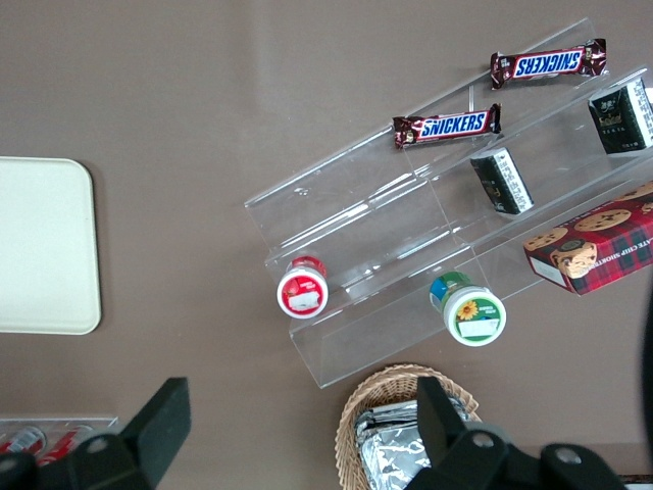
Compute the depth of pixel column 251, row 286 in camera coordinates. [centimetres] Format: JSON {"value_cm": 60.0}
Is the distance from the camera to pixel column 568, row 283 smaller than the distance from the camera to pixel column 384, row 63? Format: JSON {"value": true}
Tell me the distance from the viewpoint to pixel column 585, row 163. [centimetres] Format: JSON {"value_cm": 56.6}
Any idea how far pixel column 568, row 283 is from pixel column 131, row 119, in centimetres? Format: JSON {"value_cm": 56.5}
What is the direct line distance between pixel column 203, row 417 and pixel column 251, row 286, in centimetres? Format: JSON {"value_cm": 22.2}
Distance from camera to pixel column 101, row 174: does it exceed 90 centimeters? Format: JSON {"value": false}
